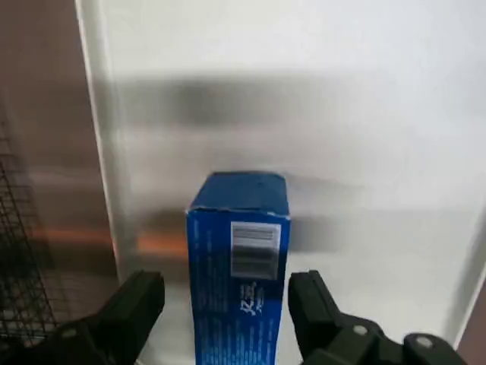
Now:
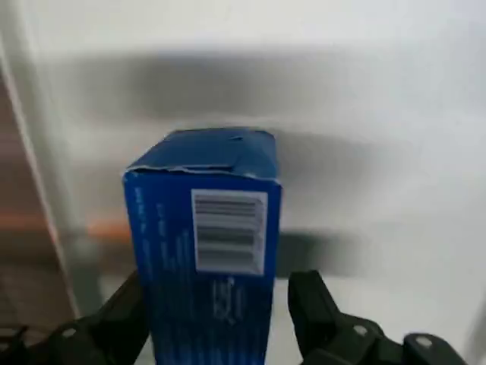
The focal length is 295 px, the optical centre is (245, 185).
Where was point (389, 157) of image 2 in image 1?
[370, 193]
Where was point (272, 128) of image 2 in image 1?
[284, 172]
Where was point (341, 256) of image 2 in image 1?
[336, 267]
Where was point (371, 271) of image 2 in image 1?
[360, 279]
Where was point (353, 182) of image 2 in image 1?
[344, 211]
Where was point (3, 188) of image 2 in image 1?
[78, 211]
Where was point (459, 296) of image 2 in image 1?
[428, 299]
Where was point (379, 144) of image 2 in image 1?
[363, 184]
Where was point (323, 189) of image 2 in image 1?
[322, 216]
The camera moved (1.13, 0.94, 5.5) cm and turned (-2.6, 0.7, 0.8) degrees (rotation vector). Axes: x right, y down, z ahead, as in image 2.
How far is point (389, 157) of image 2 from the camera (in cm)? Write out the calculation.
Match in image 1: (370, 193)
Lens distortion: small
Corrected for the turn = (370, 193) rotated by (2.6, -0.7, -0.8) degrees = (366, 178)
Shift in x = 366 − 389 = -23 px
Pixels from centre = 366 − 245 = 121 px
Depth = (focal length × move right − pixels from centre × move ahead) ÷ shift = (295 × 1.13 − 121 × 5.5) ÷ (-23) = (333.35 − 665.5) ÷ (-23) = -332.15 ÷ (-23) = 14.4 cm
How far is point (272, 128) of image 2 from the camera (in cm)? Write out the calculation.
Match in image 1: (284, 172)
Lens distortion: small
Corrected for the turn = (284, 172) rotated by (2.6, -0.7, -0.8) degrees = (280, 158)
Shift in y = 158 − 128 = 30 px
Pixels from centre = 158 − 185 = -27 px
Depth = (focal length × move down − pixels from centre × move ahead) ÷ shift = (295 × 0.94 − (-27) × 5.5) ÷ 30 = (277.3 − (-148.5)) ÷ 30 = 425.8 ÷ 30 = 14.2 cm
